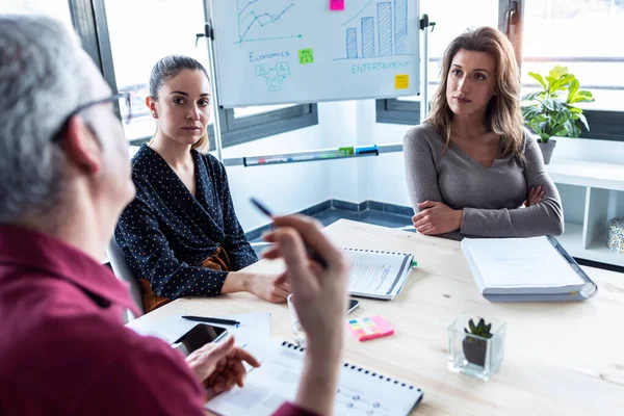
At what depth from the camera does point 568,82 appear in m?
2.92

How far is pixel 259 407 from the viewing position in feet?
3.07

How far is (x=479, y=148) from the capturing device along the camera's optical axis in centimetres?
203

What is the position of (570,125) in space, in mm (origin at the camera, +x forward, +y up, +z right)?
(2938, 432, 1349)

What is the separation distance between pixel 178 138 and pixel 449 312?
1000mm

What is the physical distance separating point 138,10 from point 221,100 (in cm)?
66

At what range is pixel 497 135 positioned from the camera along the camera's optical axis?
2.05 metres

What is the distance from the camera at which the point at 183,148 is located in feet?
5.91

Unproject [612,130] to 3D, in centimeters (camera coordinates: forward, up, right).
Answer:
(307, 42, 164)

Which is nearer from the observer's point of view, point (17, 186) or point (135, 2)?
point (17, 186)

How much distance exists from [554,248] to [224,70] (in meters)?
1.85

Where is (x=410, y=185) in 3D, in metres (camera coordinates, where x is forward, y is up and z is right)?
(1.97, 0.08, 0.34)

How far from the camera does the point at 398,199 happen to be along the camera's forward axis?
4051 mm

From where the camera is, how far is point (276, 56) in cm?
277

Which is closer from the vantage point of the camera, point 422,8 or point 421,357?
point 421,357

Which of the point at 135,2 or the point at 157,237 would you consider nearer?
the point at 157,237

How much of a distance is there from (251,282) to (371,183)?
9.53ft

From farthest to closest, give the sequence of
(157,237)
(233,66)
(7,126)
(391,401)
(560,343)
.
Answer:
(233,66) → (157,237) → (560,343) → (391,401) → (7,126)

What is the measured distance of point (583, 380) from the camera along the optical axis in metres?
0.98

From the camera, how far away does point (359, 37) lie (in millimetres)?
2818

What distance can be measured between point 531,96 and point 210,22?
1.73 metres

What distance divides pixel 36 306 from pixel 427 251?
1.21 metres

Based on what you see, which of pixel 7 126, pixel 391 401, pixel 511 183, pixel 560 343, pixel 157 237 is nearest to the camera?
pixel 7 126
